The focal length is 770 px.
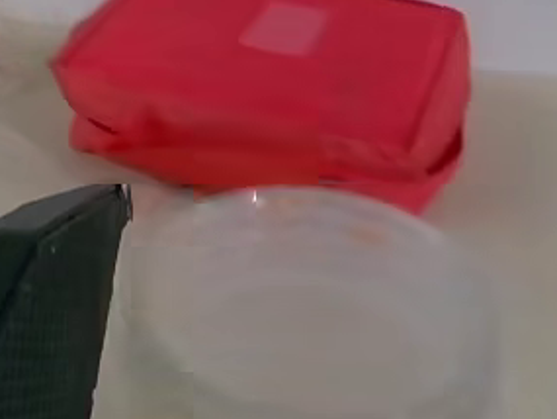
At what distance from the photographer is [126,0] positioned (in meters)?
0.54

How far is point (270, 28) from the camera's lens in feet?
1.77

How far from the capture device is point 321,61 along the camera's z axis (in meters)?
0.51

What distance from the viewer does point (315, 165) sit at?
1.536 feet

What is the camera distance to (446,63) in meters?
0.54

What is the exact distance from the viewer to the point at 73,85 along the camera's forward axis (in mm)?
478

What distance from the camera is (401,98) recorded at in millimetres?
488
